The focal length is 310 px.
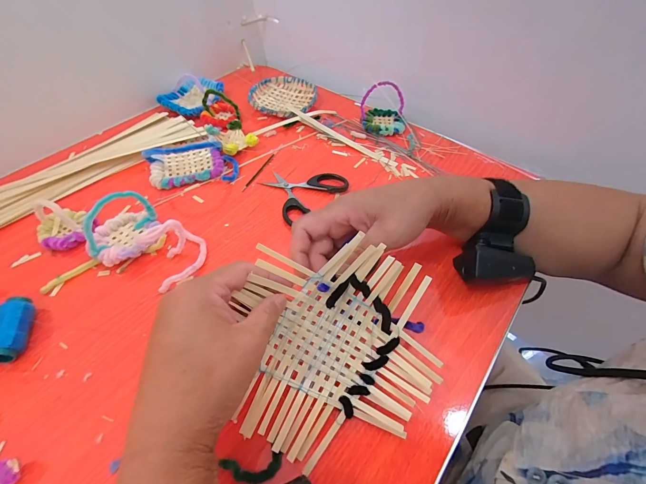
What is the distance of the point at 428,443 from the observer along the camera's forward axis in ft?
0.765

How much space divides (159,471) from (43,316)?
0.799 feet

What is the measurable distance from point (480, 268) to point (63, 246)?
420 millimetres

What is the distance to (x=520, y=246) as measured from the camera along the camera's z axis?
298mm

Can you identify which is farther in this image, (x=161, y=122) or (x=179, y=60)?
(x=179, y=60)

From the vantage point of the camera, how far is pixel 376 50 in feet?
1.885

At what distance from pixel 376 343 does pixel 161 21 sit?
65.2cm

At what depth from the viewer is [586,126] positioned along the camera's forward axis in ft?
1.415

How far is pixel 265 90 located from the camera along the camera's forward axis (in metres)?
0.528

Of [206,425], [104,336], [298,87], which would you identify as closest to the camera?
[206,425]

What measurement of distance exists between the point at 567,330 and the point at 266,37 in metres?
0.783

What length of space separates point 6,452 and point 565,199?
49.7 centimetres

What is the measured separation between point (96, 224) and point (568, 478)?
470mm

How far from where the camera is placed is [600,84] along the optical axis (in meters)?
0.386

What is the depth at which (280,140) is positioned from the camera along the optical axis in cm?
46.2

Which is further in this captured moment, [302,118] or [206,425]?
[302,118]

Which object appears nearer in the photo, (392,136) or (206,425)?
(206,425)

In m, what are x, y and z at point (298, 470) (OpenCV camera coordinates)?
(-0.018, 0.163, 0.220)

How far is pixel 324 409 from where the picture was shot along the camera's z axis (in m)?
0.239

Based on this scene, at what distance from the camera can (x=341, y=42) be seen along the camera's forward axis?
0.590 metres

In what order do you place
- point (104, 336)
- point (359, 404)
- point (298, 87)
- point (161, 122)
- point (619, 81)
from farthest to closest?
point (298, 87) > point (161, 122) > point (619, 81) > point (104, 336) > point (359, 404)

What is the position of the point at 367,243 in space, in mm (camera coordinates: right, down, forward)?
(36, 1, 250)

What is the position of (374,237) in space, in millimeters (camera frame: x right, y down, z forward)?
(41, -4, 248)
